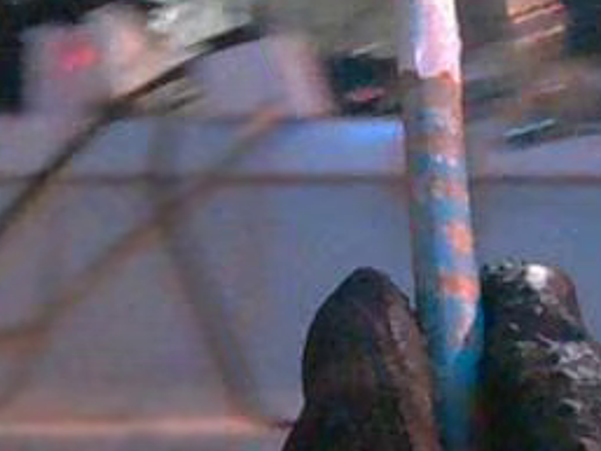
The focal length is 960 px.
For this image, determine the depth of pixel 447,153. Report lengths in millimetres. Pixel 447,153 appears at a camera distance of 109 millimetres.
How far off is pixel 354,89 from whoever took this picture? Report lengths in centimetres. Pixel 354,89 sits 60.0 centimetres from the camera.
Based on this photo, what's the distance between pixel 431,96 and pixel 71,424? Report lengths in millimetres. A straight line from pixel 431,96 to pixel 71,424 would be 546 millimetres long.
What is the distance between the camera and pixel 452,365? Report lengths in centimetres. In camera coordinates, pixel 452,365 has a depth of 8.8 centimetres.
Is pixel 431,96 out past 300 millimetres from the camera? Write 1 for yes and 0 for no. 0
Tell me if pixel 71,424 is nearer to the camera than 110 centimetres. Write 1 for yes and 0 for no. 1
